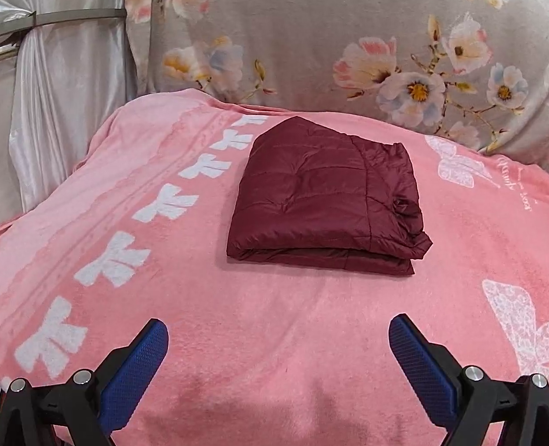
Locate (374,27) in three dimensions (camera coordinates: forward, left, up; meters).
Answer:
(0.539, -0.259, 0.517)

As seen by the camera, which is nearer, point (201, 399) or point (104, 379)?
point (104, 379)

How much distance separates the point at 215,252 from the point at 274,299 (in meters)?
0.109

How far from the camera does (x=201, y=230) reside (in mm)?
391

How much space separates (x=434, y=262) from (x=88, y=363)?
0.459 m

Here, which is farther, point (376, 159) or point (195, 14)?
point (195, 14)

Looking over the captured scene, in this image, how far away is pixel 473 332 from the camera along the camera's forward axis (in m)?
0.243

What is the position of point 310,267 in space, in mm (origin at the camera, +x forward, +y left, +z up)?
(334, -45, -55)

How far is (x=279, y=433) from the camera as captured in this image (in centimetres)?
17.4

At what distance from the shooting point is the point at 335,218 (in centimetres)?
30.4

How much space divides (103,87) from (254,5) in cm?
49.4

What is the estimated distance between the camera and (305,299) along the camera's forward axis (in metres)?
0.294

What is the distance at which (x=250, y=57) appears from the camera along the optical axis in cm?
69.3

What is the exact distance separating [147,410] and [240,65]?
0.841 m

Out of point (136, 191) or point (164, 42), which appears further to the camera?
point (164, 42)

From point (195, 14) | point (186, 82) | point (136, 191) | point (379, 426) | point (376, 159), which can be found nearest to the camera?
point (379, 426)

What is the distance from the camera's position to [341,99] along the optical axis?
2.423ft

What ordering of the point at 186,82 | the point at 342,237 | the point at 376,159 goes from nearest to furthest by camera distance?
the point at 342,237 < the point at 376,159 < the point at 186,82

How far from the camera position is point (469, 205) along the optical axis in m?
0.467

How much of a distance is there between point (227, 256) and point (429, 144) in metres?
0.697

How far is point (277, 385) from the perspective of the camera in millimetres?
213

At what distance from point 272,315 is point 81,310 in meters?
0.238

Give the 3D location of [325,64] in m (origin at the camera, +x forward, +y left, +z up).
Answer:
(0.661, -0.140, 0.446)
